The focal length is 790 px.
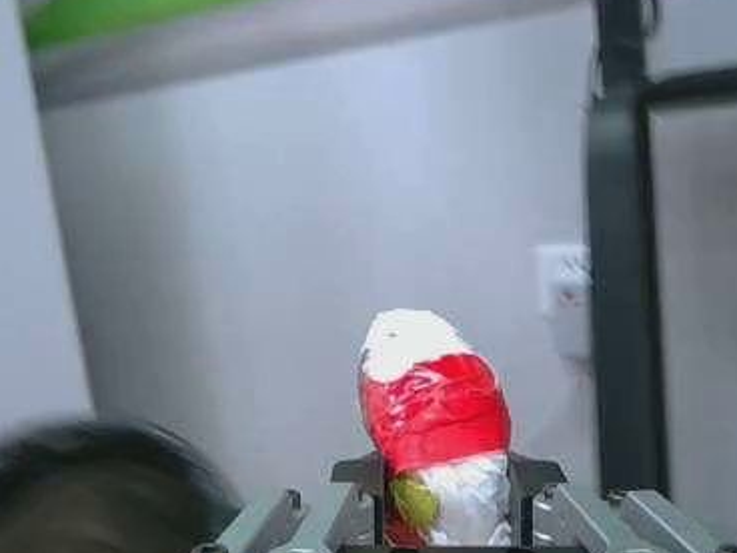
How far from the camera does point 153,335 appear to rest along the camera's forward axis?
1195mm

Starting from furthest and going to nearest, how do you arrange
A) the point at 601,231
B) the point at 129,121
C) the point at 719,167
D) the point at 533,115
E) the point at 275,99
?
the point at 129,121, the point at 275,99, the point at 533,115, the point at 719,167, the point at 601,231

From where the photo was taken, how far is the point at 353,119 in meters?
0.976

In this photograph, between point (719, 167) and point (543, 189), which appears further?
point (543, 189)

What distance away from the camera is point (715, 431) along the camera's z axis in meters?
0.839

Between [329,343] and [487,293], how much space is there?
9.40 inches

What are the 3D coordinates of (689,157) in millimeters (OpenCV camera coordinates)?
(337, -125, 805)

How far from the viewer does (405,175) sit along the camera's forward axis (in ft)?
3.142

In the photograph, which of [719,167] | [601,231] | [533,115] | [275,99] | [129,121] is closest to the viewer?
[601,231]

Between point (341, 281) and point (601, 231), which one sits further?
point (341, 281)

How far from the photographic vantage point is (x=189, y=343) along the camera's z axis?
1166mm

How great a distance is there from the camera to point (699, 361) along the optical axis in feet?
2.740

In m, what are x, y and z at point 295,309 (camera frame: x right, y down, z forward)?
(-0.098, 0.045, 1.069)

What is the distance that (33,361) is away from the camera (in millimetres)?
845

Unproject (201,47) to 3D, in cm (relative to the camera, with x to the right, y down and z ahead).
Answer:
(-22.2, -30.6, 106.0)

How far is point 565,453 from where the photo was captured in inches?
36.01

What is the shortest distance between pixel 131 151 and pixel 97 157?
6.5 cm

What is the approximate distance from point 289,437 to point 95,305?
382mm

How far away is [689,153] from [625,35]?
0.184 meters

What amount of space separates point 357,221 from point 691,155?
40.7cm

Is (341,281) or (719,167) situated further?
(341,281)

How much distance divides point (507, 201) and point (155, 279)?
55.4 centimetres

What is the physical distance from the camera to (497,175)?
35.62 inches
